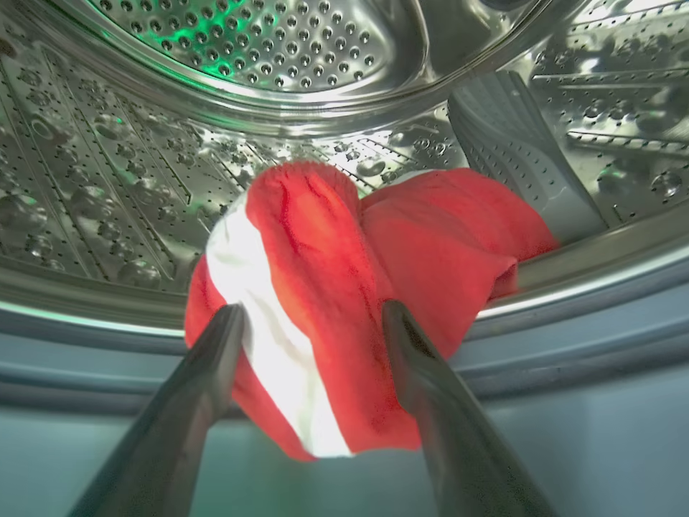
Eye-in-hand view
> Estimate the real-world distance between the point at (58, 434) and the point at (29, 388). A rough figure will do. Spell it out.
Two centimetres
> I'd like the distance from the camera to the point at (1, 394). A rough figure will do. Spell it out.
Thirteen centimetres
> Estimate the camera's range to the point at (91, 424). A rough figure will do. Spell it out.
Fourteen centimetres
> Range to the point at (41, 425)? A rough figure will do. Spell it out.
Thirteen centimetres
> Please estimate how far the point at (59, 426) lies from the point at (91, 424). A rough figure will do. Spell it out.
One centimetre
> Need depth of the point at (24, 486) from the camera. A rough figure will do. Spell it out.
Eleven centimetres
> Less than 20 centimetres between the lens and the point at (58, 434)? Yes or no?
Yes
